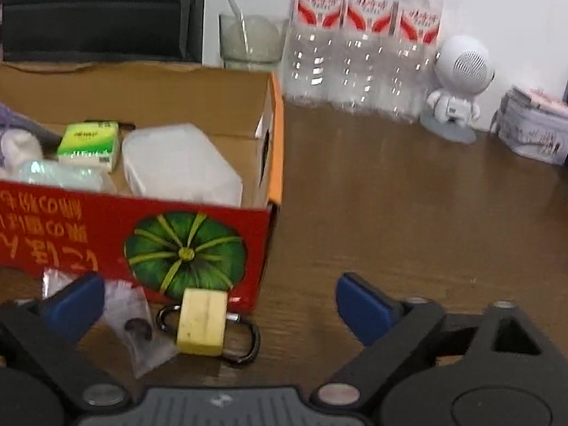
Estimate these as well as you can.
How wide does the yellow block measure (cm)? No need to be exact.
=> approximately 2 cm
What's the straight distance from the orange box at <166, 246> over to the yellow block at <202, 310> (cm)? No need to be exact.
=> approximately 4 cm
